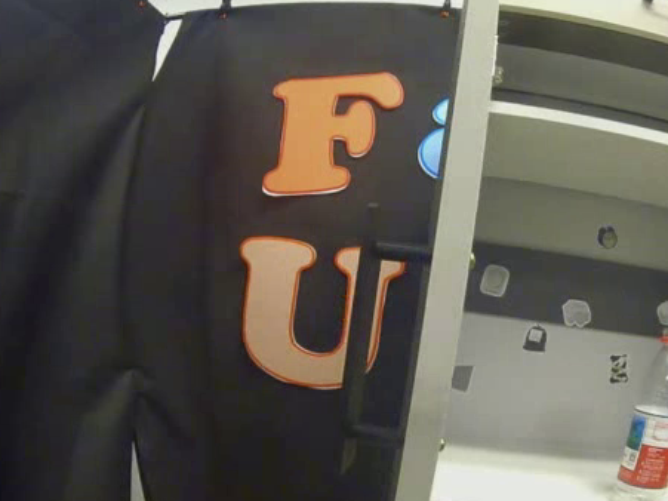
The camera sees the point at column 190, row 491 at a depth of 0.860 m.
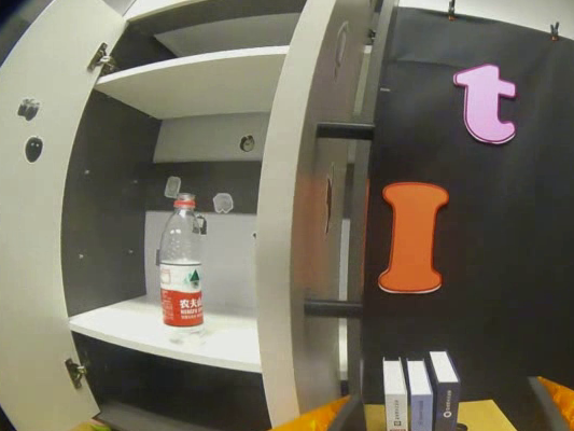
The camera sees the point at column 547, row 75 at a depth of 0.710 m.
